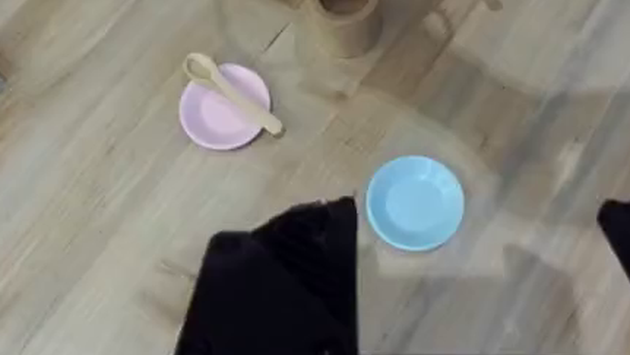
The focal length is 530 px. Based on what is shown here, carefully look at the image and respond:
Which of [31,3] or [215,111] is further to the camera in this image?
[31,3]

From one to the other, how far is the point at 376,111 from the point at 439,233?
0.392 feet

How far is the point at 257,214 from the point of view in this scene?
1.477 ft

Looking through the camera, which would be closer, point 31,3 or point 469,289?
point 469,289

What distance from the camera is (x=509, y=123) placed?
444 mm

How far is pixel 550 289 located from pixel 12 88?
1.647ft

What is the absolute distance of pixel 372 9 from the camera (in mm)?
427

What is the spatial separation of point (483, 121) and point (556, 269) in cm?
13.5

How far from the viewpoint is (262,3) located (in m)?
0.504

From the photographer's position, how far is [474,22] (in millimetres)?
473

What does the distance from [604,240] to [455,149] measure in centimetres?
13.9

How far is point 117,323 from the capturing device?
440 millimetres

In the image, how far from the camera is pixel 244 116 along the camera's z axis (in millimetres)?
470

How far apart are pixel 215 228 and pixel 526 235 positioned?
0.255m

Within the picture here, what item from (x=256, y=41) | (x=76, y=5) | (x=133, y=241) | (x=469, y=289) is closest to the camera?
(x=469, y=289)

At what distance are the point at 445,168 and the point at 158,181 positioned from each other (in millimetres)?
244

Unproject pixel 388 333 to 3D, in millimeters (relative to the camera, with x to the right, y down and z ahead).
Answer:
(57, 122, 412)

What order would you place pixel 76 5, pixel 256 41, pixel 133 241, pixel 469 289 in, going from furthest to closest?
pixel 76 5
pixel 256 41
pixel 133 241
pixel 469 289

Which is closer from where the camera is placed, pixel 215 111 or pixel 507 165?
pixel 507 165

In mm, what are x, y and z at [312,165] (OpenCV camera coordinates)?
(-2, -10, 456)

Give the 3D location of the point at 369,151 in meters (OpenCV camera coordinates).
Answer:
(0.047, -0.023, 0.453)

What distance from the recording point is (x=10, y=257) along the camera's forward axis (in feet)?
1.531

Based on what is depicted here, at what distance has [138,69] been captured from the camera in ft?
1.643
